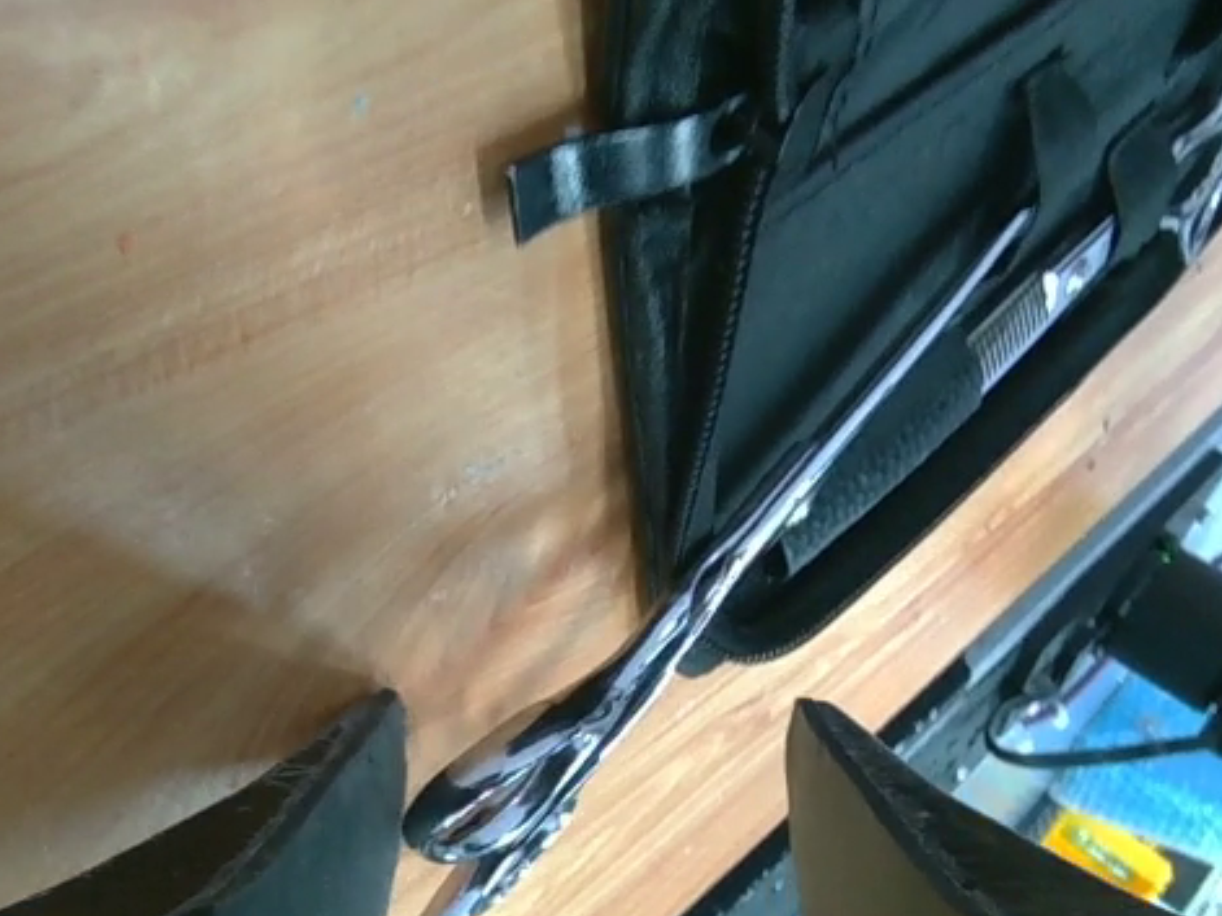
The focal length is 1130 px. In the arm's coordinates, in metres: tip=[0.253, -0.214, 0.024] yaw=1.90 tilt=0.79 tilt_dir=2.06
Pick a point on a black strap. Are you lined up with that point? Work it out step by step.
Black strap: at (634, 162)
Where the gripper would land, going straight down: (491, 635)
Error right in the image ≈ 0.015 m
Error up in the image ≈ 0.068 m
Image right, in the arm's axes = (cos(yaw), sin(yaw)) = (cos(1.90), sin(1.90)) = (-0.323, 0.946)
Image up, in the arm's axes = (-sin(yaw), cos(yaw)) = (-0.946, -0.323)
Move = error right × image right + error up × image up = 0.015 × (-0.323, 0.946) + 0.068 × (-0.946, -0.323) = (-0.069, -0.008) m
Goal = tip + move = (0.253, -0.214) + (-0.069, -0.008) = (0.184, -0.222) m
Distance to move = √((-0.069)² + (-0.008)²) = 0.069 m
Lined up (within 0.02 m)? 0.069 ≥ 0.02, so no
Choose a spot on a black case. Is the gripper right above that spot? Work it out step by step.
Black case: at (862, 97)
Where the gripper would land, going straight down: (491, 635)
Error right in the image ≈ 0.057 m
Error up in the image ≈ 0.064 m
Image right, in the arm's axes = (cos(yaw), sin(yaw)) = (cos(1.90), sin(1.90)) = (-0.323, 0.946)
Image up, in the arm's axes = (-sin(yaw), cos(yaw)) = (-0.946, -0.323)
Move = error right × image right + error up × image up = 0.057 × (-0.323, 0.946) + 0.064 × (-0.946, -0.323) = (-0.079, 0.033) m
Goal = tip + move = (0.253, -0.214) + (-0.079, 0.033) = (0.174, -0.181) m
Distance to move = √((-0.079)² + 0.033²) = 0.086 m
Lined up (within 0.02 m)? 0.086 ≥ 0.02, so no
